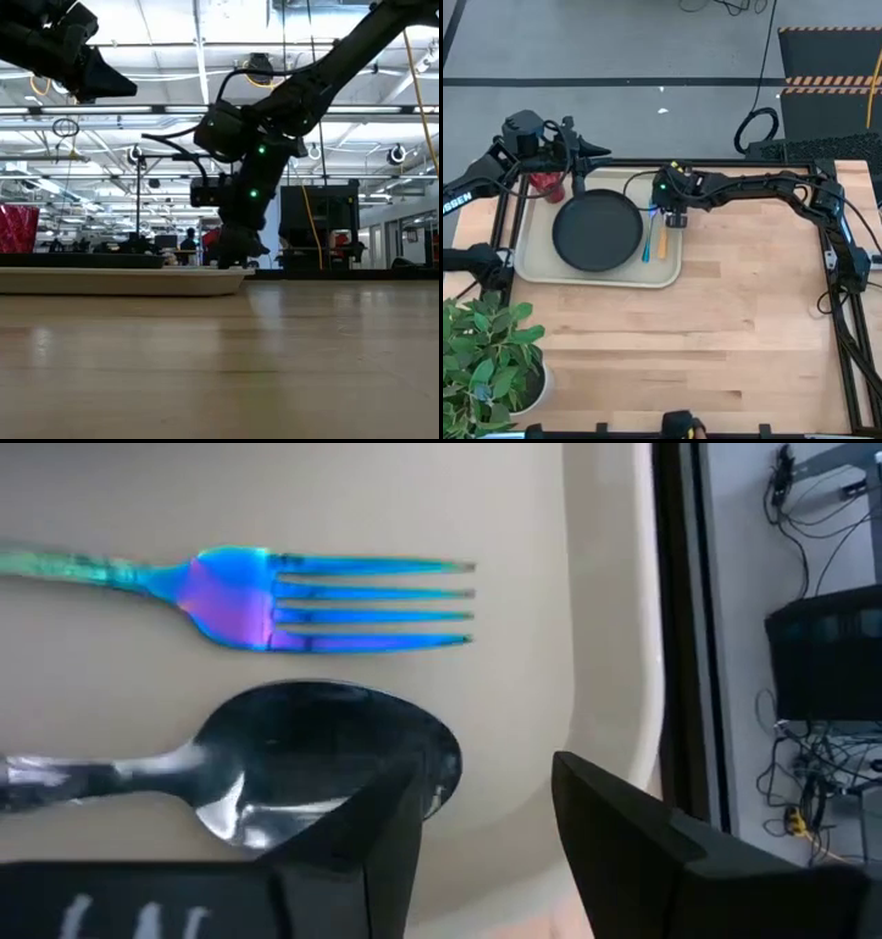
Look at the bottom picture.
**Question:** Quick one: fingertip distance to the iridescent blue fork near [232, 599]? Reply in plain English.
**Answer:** Approximately 72 mm.

